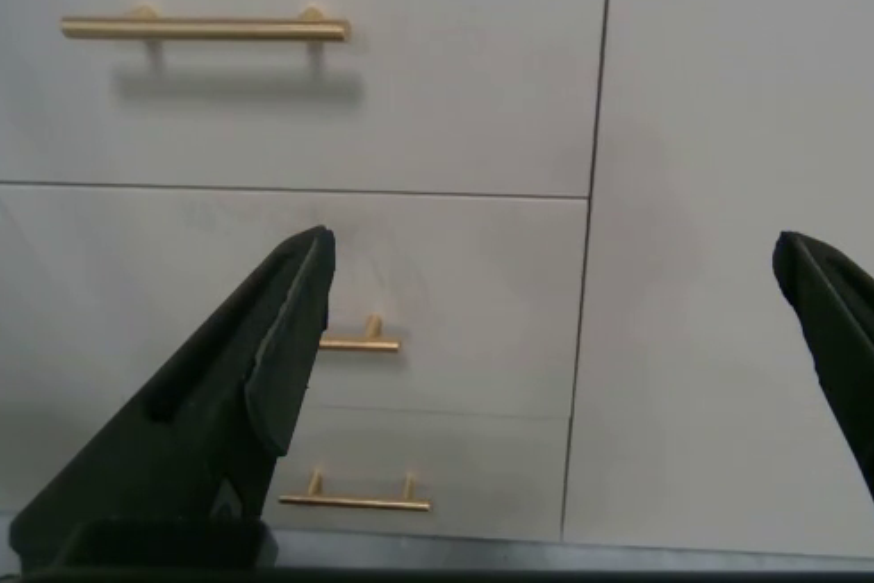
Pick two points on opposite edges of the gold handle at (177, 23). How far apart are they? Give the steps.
Physical size ≈ 14.1 cm
Edge pixels: (61, 22), (348, 25)
Size in the image = sqrt((348 - 61)^2 + (25 - 22)^2) = 287 px
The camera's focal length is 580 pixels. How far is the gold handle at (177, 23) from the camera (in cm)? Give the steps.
Distance = focal length * physical size / size in the image = 580 * 14.1 / 287 = 28.5 cm
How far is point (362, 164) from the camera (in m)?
0.360
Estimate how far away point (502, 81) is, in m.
0.323
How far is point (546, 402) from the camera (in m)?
0.508
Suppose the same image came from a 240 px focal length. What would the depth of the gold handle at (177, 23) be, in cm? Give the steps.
Distance = focal length * physical size / size in the image = 240 * 14.1 / 287 = 11.8 cm
